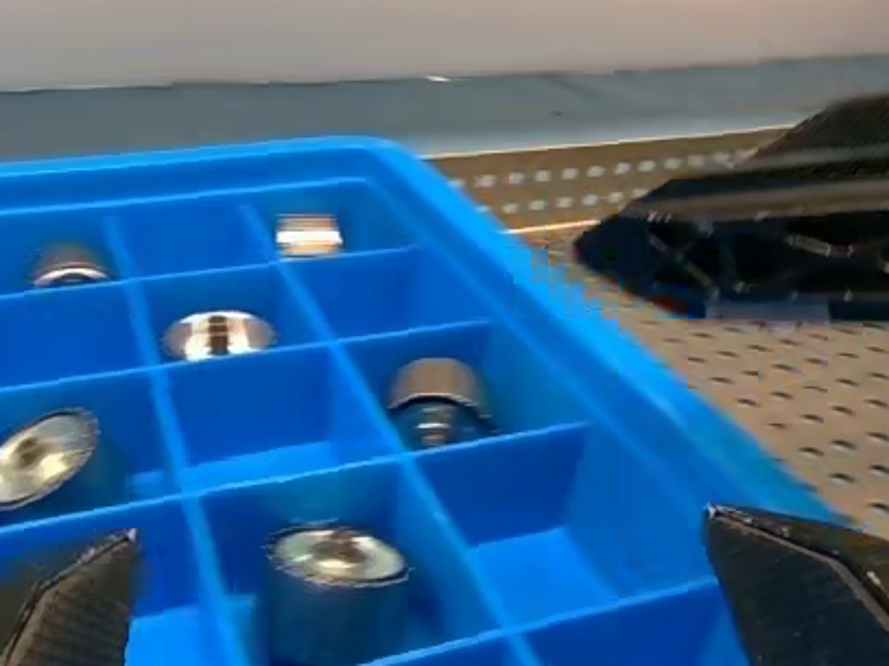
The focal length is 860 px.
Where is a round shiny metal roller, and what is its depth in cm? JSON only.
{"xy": [210, 335], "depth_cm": 26.2}
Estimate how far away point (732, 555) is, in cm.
9.7
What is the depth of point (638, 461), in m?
0.199
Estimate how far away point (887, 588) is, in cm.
7.2
